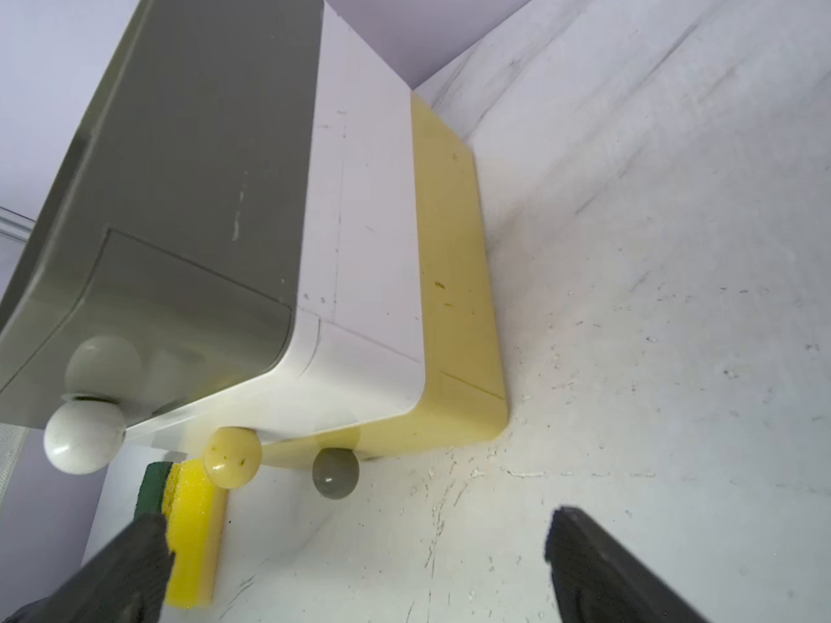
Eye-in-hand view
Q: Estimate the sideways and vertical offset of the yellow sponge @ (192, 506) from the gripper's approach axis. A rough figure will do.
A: The alignment correction needed for the yellow sponge @ (192, 506) in the gripper's frame is 0.16 meters left and 0.27 meters down.
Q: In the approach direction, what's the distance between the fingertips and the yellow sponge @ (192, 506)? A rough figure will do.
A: The gripper's remaining advance to be level with the yellow sponge @ (192, 506) is 0.21 meters.
